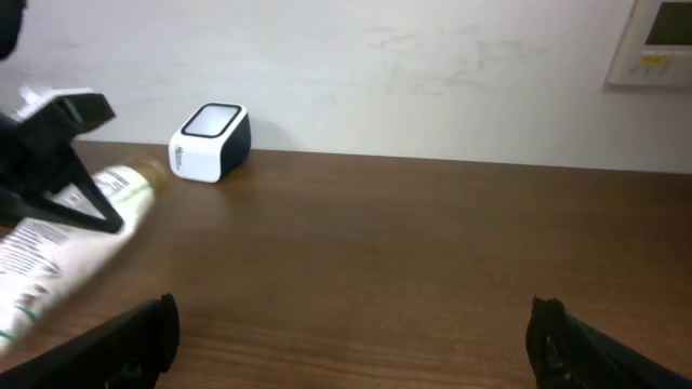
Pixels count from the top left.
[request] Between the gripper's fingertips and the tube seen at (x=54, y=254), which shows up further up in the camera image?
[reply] The tube seen at (x=54, y=254)
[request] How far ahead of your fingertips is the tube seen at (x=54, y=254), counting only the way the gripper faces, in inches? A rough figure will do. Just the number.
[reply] 6
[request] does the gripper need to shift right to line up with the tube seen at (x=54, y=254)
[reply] No
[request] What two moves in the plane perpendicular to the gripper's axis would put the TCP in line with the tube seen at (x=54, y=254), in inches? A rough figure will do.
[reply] left: 9; down: 3
